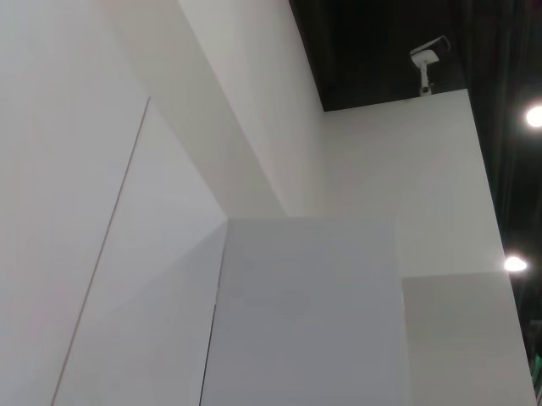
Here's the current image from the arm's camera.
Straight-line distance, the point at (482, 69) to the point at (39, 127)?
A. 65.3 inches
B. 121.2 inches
B
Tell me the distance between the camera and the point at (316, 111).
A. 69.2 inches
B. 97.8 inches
B
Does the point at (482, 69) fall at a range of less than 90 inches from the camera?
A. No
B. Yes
A
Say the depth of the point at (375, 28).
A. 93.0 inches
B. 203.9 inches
A
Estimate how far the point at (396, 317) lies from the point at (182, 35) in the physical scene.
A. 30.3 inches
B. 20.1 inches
A
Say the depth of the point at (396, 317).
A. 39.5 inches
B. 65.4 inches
A
